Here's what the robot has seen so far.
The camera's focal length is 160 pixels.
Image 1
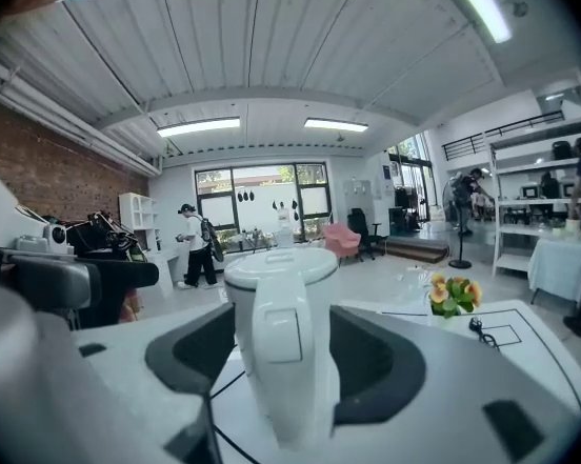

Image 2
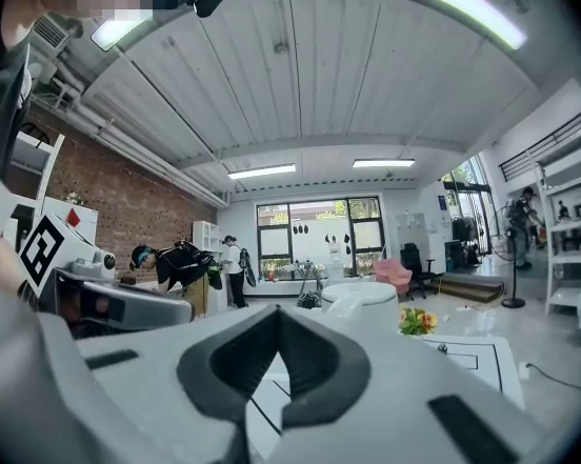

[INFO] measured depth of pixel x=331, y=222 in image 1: 14.4 feet
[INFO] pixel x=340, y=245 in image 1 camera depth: 9.9 feet
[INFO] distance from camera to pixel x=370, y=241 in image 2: 13.4 feet
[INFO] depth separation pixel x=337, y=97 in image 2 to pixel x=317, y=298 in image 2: 4.6 feet
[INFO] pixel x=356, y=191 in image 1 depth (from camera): 12.3 feet
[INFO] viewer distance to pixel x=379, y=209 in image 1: 13.0 feet
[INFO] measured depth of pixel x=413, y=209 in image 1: 14.6 feet
